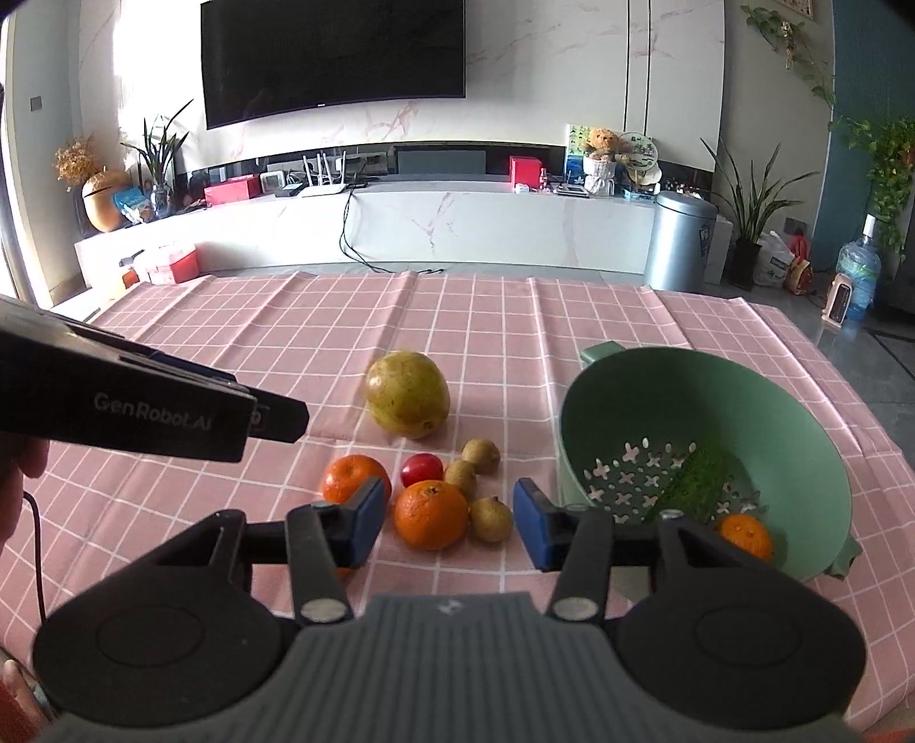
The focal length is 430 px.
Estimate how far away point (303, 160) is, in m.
1.68
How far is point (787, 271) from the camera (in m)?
1.62
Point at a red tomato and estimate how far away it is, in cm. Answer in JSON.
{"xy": [421, 468], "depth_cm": 27.3}
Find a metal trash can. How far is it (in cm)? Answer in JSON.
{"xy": [683, 240], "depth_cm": 132.3}
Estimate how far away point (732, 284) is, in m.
1.64
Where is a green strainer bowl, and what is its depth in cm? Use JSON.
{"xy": [743, 400], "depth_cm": 26.4}
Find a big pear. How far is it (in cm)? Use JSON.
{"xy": [406, 394], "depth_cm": 29.1}
